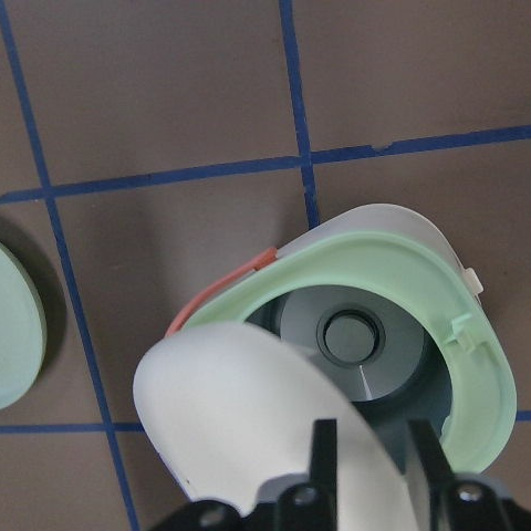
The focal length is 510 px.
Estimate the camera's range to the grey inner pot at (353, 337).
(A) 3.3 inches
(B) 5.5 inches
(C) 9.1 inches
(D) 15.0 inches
(D) 15.0 inches
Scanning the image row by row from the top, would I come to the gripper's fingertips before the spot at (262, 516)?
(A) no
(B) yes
(B) yes
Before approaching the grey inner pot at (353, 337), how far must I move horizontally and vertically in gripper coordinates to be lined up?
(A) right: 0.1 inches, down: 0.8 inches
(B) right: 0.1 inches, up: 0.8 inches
(A) right: 0.1 inches, down: 0.8 inches
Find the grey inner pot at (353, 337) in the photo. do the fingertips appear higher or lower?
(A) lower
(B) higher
(A) lower
